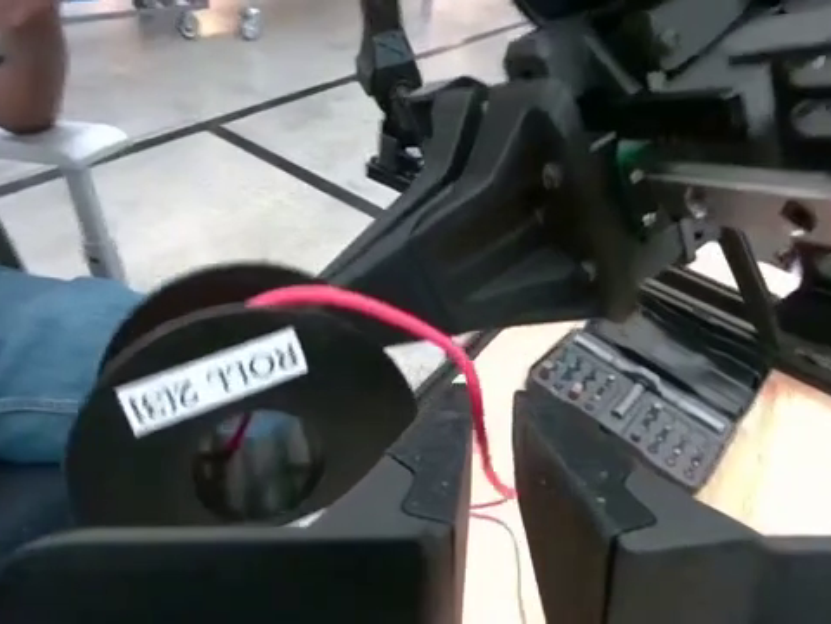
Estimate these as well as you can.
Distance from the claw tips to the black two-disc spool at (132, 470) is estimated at 0.067 m.
